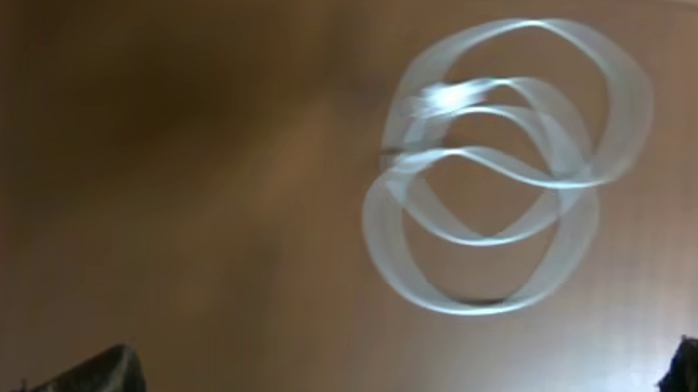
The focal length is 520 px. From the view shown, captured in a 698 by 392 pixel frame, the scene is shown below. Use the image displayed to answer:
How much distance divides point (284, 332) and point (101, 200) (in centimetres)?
13.4

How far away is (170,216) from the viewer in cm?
31.7

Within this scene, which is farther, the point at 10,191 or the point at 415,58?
the point at 10,191

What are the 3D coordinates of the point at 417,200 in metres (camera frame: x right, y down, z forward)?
(0.040, 0.003, 0.302)

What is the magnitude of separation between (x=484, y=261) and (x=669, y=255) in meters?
0.109

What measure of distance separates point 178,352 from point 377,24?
0.741ft

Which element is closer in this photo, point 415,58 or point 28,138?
point 415,58

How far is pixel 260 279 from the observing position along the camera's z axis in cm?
30.9

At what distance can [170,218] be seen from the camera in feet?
1.039

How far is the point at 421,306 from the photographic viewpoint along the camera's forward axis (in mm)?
299

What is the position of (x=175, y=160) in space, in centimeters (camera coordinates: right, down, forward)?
(-10.2, -2.1, 31.8)

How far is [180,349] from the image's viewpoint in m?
0.312

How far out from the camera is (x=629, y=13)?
295mm

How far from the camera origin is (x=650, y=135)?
290 mm

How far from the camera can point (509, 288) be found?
0.294 meters

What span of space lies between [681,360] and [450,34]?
0.252 metres

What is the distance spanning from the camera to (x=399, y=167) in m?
0.304

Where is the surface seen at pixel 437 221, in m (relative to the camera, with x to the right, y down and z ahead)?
(0.052, 0.015, 0.300)

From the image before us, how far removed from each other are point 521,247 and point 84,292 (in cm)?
25.9

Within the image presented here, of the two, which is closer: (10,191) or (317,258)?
(317,258)

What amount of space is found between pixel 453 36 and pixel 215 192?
16.8cm
